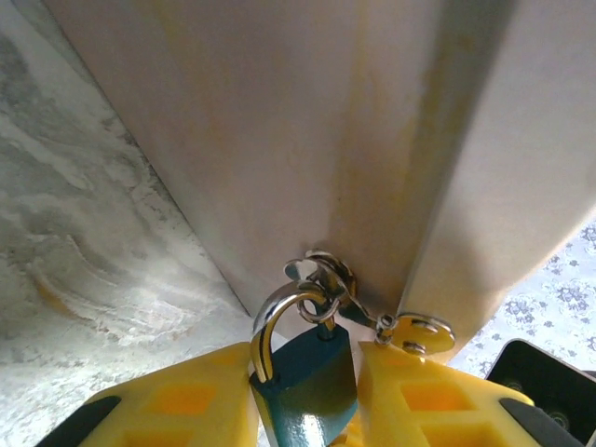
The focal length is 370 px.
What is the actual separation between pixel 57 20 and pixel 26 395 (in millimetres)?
87

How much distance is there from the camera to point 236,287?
15.3cm

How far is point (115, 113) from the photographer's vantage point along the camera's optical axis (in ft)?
0.268

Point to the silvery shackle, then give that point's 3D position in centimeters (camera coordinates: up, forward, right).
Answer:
(270,321), at (-2.1, 8.0, -0.7)

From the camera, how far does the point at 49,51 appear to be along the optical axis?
2.59 inches

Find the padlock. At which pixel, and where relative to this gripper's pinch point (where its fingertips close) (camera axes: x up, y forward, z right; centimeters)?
(312, 377), offset (0.1, -1.2, 0.1)

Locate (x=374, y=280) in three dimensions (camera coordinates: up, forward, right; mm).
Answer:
(-13, 82, 16)

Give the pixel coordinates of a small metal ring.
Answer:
(321,310)

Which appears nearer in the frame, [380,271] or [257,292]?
[380,271]

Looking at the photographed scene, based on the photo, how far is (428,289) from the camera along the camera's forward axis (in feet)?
0.239

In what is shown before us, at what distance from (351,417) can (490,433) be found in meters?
0.044

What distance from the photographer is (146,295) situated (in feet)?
0.377

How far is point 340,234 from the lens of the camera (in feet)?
0.255

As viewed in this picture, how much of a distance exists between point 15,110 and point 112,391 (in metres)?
0.053

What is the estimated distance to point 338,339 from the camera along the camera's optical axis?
3.48 inches

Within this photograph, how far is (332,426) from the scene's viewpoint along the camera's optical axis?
0.291ft

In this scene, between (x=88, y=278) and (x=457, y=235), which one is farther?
(x=88, y=278)

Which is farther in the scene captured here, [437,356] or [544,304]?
[544,304]

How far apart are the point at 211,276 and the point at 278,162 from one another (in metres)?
0.085

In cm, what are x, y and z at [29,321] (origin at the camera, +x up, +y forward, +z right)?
(-2.2, 8.3, -6.3)
